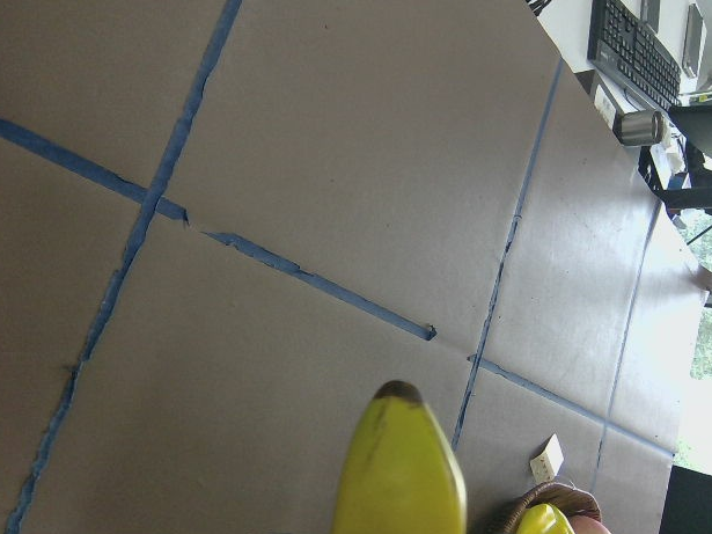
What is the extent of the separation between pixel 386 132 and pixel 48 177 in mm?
272

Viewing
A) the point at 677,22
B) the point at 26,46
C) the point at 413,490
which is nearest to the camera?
the point at 413,490

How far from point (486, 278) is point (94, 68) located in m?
0.431

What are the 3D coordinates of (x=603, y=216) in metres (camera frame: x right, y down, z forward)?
(0.364, -0.075, 0.791)

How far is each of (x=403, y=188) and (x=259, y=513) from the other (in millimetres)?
297

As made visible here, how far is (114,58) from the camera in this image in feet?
1.031

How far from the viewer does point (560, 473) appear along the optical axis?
2.479 ft

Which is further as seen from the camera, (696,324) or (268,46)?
(696,324)

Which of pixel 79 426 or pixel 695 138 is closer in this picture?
pixel 79 426

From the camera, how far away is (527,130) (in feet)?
2.064

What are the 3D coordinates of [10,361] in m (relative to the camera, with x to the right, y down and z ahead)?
(-0.187, 0.051, 0.289)

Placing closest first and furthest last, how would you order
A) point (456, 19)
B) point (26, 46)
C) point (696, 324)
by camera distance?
point (26, 46), point (456, 19), point (696, 324)

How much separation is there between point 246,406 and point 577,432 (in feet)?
1.894

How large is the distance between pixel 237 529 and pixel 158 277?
0.655ft

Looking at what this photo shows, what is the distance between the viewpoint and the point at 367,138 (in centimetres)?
45.7

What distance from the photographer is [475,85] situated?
555 mm

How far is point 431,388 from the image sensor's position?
21.32 inches

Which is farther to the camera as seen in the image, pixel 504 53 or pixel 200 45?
pixel 504 53

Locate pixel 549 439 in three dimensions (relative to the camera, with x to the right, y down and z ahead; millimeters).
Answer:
(261, 233, 723)

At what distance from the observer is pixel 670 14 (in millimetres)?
1211

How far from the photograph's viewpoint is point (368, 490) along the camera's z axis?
0.186 m

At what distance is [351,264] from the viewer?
0.454 meters

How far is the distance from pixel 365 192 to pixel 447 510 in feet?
1.034
